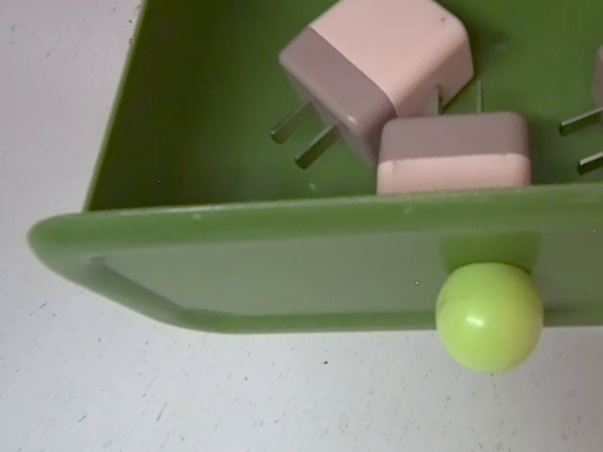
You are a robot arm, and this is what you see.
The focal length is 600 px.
Looking at the surface at (178, 5) and the surface at (136, 444), what sits nearer the lens is the surface at (178, 5).
Between the surface at (136, 444) and the surface at (446, 426), the distance is 12.2 centimetres.
The nearer to the camera, of the surface at (221, 431) and the surface at (276, 129), is the surface at (276, 129).
